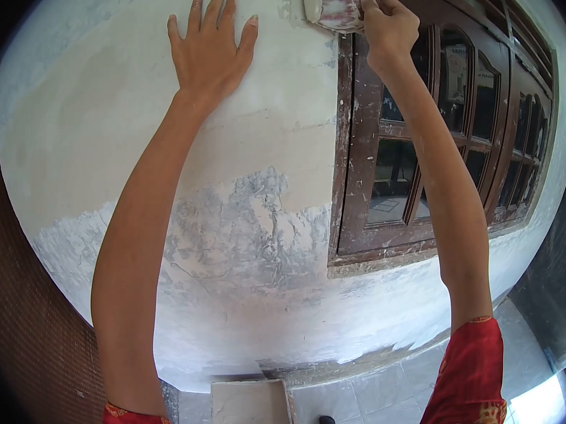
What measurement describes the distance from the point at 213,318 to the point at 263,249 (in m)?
0.29

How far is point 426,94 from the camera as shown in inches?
6.14

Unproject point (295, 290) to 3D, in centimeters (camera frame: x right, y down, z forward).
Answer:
(2.6, 17.2, 45.7)

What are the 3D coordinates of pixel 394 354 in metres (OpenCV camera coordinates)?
(0.658, 0.859, 0.968)

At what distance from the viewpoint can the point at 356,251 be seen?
1.543 ft

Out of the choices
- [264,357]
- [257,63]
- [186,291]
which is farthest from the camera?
[264,357]

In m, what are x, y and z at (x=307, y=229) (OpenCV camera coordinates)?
(0.044, 0.031, 0.380)

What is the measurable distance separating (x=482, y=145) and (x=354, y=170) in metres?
0.39

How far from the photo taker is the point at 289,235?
382mm

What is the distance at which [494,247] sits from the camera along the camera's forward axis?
1.779ft

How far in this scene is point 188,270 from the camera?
0.40 metres

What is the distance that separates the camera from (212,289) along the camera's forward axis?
0.44 meters

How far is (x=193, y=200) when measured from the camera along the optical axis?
0.33m

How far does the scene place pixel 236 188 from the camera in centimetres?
32.6

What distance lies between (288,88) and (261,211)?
0.20 metres

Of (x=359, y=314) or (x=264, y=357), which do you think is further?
(x=264, y=357)

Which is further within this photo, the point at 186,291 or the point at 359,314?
the point at 359,314

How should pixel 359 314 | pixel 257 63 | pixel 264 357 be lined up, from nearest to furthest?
pixel 257 63 → pixel 359 314 → pixel 264 357

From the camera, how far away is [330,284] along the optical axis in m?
0.47

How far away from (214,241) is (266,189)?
0.14 meters

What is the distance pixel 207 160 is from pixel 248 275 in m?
0.24

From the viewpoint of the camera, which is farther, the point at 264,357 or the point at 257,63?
the point at 264,357

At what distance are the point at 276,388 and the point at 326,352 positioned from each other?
0.36 metres
